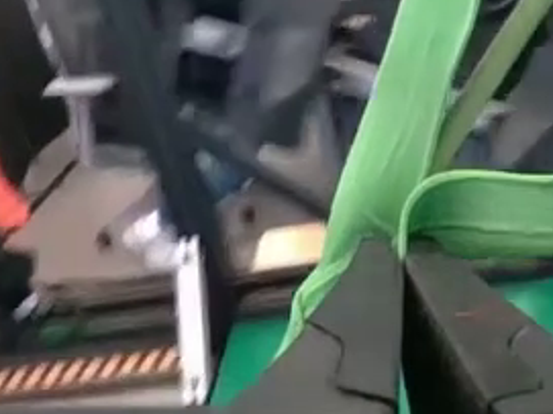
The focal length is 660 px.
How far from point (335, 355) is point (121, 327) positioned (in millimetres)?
683

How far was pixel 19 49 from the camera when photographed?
12.181ft

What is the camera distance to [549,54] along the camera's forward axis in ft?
0.641

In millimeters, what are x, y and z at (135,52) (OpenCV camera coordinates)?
(-120, -134, 570)

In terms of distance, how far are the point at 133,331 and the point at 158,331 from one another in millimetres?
28

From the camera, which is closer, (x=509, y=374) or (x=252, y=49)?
(x=509, y=374)

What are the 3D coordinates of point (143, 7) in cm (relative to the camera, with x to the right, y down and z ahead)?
(-11.1, -16.9, 55.4)

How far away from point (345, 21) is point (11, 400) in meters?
0.604

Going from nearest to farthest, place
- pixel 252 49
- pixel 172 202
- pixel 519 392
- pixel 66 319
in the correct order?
pixel 519 392, pixel 252 49, pixel 172 202, pixel 66 319

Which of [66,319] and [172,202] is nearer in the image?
[172,202]

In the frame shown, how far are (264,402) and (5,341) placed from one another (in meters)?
0.751

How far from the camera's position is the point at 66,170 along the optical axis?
3714 mm

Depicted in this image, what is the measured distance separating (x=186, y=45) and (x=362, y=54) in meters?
0.068

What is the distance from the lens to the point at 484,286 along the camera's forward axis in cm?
8.3

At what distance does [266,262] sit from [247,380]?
0.180m

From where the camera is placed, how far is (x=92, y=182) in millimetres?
3457

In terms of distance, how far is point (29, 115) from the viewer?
3755mm

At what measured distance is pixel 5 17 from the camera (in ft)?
11.898

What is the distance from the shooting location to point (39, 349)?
738 millimetres

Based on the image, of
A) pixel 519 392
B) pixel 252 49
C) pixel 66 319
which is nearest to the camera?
pixel 519 392

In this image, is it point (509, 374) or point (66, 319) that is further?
point (66, 319)

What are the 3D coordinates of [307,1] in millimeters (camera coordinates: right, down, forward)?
(10, -66, 208)

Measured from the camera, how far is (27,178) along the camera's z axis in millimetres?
3620
